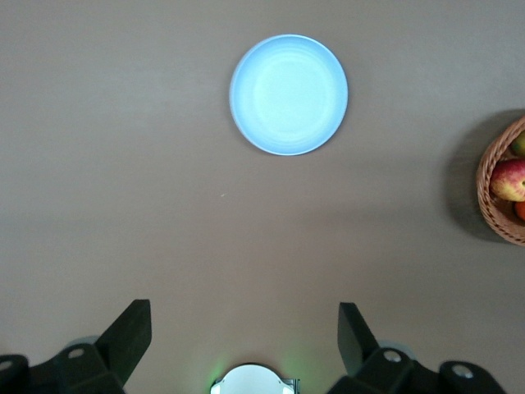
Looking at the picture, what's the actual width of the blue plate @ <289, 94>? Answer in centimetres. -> 20.5 centimetres
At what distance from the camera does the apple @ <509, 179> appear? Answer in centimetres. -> 51.6 centimetres
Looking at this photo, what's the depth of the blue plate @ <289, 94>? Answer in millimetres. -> 561 millimetres
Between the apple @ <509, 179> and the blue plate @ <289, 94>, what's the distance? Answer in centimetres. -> 39.1 centimetres
